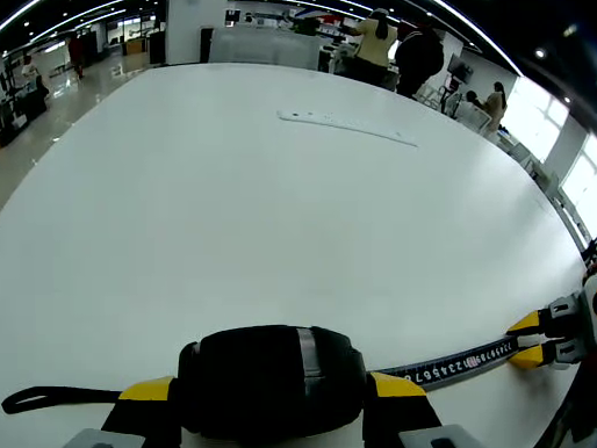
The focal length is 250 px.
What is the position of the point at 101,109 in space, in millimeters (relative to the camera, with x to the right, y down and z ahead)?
(-432, -284, 381)

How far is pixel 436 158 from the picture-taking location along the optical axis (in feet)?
1.55

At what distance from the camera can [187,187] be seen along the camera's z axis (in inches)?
9.40

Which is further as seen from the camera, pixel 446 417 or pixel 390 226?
pixel 390 226

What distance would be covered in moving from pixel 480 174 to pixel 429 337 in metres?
0.57

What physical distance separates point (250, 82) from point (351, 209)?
49.4 centimetres

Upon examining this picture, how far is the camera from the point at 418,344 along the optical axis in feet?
0.56

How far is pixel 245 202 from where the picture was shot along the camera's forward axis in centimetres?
23.9

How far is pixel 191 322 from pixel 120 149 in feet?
0.93

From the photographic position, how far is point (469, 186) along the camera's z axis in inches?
17.11

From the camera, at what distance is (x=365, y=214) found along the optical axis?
26.6 centimetres

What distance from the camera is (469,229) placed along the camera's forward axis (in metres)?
0.31

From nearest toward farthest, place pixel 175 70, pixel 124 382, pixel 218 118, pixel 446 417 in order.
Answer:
pixel 124 382, pixel 446 417, pixel 218 118, pixel 175 70

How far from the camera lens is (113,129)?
31.4 cm

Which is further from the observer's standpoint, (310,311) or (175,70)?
(175,70)

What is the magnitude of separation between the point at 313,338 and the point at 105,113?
57.9 centimetres

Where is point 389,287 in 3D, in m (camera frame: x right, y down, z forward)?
(0.082, 0.054, 0.204)

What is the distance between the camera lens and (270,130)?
1.192 feet

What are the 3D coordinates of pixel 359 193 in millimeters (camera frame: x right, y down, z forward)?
(74, -38, 291)

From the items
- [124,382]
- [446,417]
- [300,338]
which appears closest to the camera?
[300,338]

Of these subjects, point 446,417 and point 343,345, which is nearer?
point 343,345

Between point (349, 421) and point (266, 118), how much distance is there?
0.42 meters

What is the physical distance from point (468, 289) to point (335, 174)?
0.21 m
